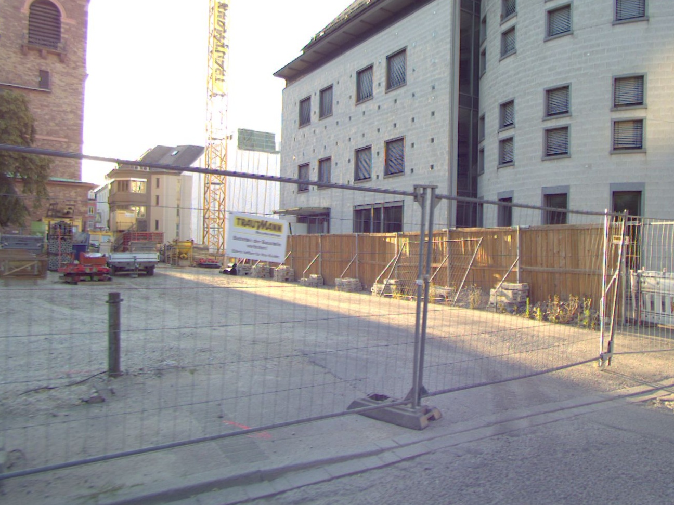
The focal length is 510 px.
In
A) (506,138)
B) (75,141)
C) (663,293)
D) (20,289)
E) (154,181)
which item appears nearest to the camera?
(663,293)

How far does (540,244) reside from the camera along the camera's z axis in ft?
39.0

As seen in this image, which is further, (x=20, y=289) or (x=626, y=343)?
(x=20, y=289)

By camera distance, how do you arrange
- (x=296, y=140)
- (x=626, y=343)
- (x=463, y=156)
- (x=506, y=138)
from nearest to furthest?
1. (x=626, y=343)
2. (x=506, y=138)
3. (x=463, y=156)
4. (x=296, y=140)

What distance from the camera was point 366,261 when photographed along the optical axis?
721 inches

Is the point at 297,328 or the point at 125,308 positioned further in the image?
the point at 125,308

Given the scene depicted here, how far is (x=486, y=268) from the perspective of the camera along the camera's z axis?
43.9ft

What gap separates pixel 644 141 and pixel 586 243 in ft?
18.3

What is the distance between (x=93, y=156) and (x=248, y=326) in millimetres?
5659

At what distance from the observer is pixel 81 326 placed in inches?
321

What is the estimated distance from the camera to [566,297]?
34.8 ft

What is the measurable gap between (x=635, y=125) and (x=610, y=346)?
31.4 feet

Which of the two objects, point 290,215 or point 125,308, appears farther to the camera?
point 290,215

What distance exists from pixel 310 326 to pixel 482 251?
266 inches

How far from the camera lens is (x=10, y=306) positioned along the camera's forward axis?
10.3 meters

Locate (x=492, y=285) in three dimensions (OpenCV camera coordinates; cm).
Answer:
(364, 74, 1193)

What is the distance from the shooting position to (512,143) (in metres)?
16.9

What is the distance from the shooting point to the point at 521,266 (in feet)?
40.3

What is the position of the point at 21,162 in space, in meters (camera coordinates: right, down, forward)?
(-21.54, -5.88, 34.98)

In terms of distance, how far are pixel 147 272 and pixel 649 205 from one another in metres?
18.7

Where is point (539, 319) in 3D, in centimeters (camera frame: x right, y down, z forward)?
(394, 125, 998)

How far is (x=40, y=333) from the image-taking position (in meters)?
7.56

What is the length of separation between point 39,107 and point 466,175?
50253mm
